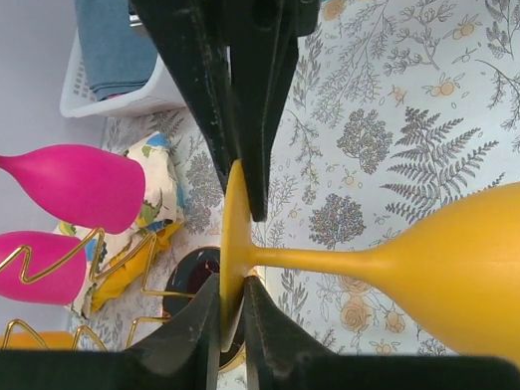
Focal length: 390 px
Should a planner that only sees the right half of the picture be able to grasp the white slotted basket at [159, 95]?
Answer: No
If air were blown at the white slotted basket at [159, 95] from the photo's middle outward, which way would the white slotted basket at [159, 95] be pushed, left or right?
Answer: Left
